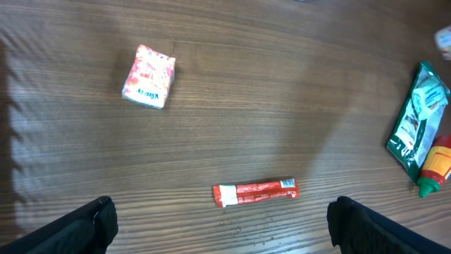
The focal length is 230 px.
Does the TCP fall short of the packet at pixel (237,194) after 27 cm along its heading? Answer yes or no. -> no
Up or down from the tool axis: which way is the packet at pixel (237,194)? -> Shift down.
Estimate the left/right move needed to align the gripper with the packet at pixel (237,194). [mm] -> Just about 18 mm right.
